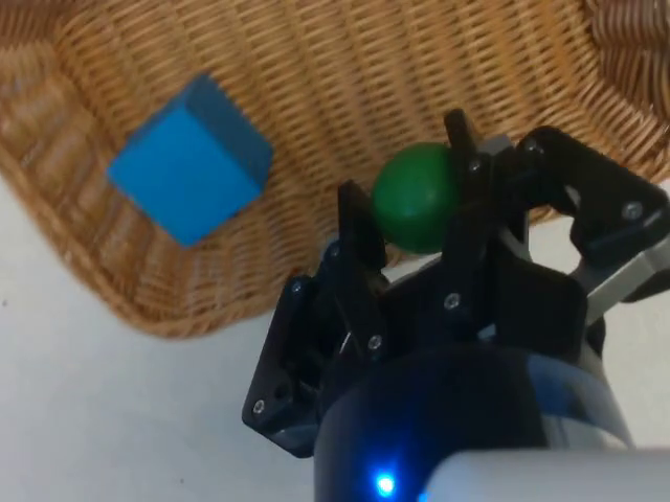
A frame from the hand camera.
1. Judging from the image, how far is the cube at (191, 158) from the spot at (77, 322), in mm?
approx. 184 millimeters
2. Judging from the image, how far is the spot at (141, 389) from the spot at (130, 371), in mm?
approx. 17 millimeters
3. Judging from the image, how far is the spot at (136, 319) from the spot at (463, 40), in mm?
approx. 213 millimeters
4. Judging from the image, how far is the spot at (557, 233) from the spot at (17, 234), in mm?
approx. 313 millimeters
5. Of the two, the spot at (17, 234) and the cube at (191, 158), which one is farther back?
the spot at (17, 234)
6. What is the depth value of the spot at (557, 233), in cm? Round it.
approx. 37 centimeters
